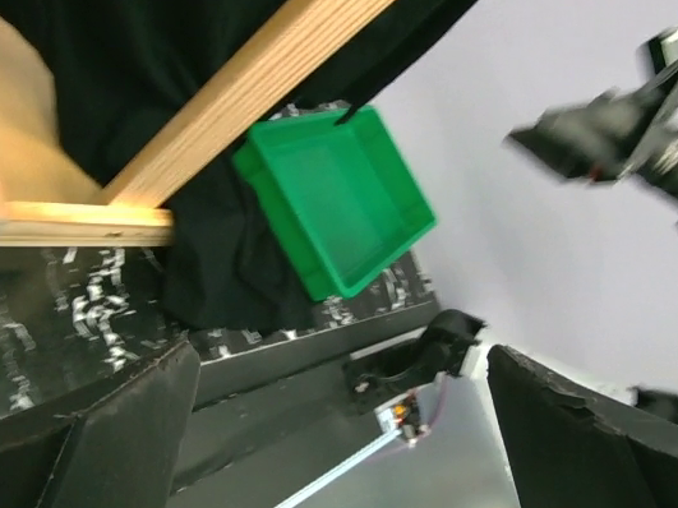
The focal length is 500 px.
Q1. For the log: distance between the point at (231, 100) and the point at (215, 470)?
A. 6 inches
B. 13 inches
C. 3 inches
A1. B

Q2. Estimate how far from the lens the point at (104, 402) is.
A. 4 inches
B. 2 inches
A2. A

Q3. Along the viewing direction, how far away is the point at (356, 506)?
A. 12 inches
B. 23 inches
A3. B

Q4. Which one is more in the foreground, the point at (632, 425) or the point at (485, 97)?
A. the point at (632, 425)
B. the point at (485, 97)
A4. A

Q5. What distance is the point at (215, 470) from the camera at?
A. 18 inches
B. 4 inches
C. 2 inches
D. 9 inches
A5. A

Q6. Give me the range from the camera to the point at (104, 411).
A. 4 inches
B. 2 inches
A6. A

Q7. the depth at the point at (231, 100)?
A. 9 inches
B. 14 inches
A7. B

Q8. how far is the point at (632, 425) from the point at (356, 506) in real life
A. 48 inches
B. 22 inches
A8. B

